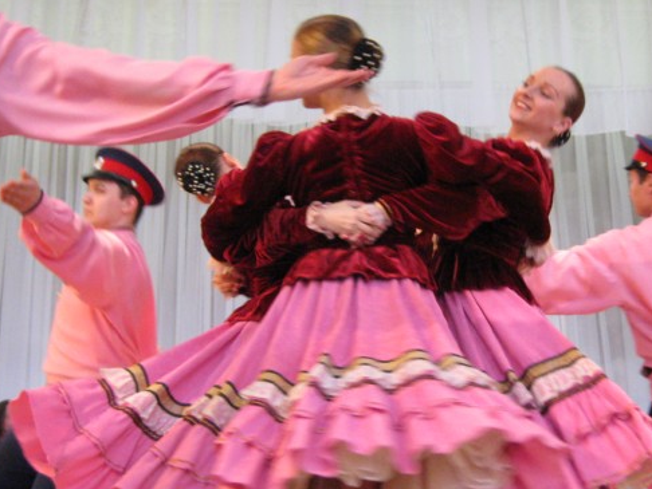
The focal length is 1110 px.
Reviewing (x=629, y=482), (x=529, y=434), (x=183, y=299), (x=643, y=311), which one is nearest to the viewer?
(x=529, y=434)

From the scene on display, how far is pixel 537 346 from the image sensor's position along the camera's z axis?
254 cm

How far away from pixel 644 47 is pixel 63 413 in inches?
190

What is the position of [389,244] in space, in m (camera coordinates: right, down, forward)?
(0.15, 0.00, 2.63)

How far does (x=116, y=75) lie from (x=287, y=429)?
76 cm

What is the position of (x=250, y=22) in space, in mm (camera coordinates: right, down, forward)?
(-428, -1264, 6353)

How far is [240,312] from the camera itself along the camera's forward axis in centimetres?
279

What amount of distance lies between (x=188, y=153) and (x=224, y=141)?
2629mm

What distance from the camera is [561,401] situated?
7.88ft

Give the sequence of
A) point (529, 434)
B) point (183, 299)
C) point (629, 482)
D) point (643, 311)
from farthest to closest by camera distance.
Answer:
point (183, 299) → point (643, 311) → point (629, 482) → point (529, 434)

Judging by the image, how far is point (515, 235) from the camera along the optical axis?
275cm

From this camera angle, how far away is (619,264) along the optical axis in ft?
12.0

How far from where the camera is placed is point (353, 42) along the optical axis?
2775 mm

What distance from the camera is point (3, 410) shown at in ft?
18.1

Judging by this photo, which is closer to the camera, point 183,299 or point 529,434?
point 529,434

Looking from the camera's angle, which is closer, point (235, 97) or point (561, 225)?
point (235, 97)

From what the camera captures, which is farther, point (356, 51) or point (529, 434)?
point (356, 51)

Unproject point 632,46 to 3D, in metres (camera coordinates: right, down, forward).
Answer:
(1.80, -1.17, 6.44)

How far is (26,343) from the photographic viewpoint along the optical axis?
615 cm

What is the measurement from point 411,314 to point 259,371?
1.17 ft

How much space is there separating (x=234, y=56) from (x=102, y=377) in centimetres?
391

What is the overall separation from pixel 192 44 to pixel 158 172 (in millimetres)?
741

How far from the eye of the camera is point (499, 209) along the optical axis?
2.65m
